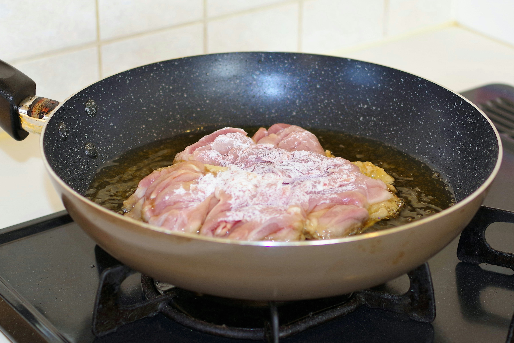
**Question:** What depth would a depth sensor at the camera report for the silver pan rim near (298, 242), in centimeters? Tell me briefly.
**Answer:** Depth: 41.0cm.

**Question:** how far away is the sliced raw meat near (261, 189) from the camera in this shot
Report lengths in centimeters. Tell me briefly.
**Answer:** 50.9cm from the camera.

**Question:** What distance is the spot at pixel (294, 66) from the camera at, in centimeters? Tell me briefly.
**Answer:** Looks like 67.3cm.

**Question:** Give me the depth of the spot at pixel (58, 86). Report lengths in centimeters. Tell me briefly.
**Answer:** Roughly 70.3cm from the viewpoint.

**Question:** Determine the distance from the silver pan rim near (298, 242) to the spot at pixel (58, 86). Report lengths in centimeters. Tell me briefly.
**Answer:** Around 36.8cm, point to point.

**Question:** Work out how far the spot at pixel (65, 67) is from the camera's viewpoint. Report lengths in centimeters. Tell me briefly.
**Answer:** Maybe 69.9cm.

